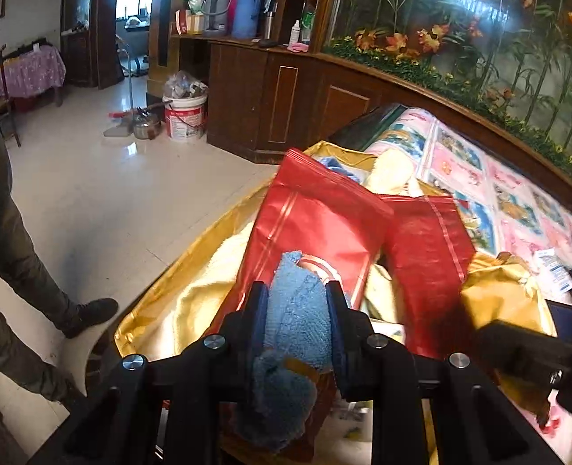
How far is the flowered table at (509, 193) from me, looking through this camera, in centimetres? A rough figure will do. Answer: 43
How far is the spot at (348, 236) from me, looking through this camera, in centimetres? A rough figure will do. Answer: 16
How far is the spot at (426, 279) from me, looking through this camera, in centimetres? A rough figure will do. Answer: 16
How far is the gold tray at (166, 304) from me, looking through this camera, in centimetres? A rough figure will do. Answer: 14
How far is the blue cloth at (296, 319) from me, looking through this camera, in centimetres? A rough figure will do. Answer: 10
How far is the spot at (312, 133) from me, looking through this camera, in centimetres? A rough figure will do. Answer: 155
